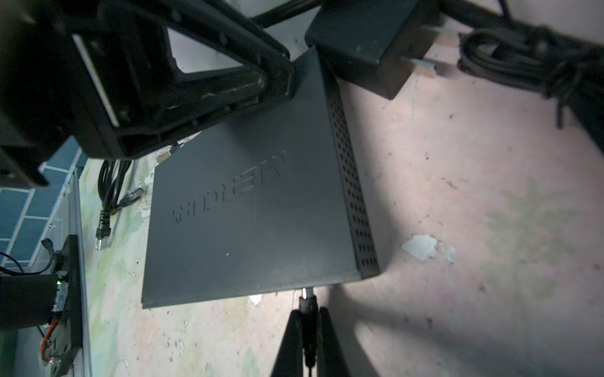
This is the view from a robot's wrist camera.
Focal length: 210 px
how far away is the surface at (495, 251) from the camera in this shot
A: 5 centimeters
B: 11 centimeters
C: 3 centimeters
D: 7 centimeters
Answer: D: 7 centimeters
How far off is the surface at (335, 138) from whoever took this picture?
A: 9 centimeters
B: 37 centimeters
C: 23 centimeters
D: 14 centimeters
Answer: A: 9 centimeters
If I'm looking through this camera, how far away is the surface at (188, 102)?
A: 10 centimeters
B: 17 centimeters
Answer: A: 10 centimeters
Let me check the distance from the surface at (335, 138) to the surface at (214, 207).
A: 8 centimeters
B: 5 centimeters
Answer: A: 8 centimeters
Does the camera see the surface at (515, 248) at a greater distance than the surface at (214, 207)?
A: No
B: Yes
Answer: A: No
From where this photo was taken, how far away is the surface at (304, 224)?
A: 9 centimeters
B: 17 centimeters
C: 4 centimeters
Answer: A: 9 centimeters
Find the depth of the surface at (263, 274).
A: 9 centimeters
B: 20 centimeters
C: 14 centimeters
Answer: A: 9 centimeters
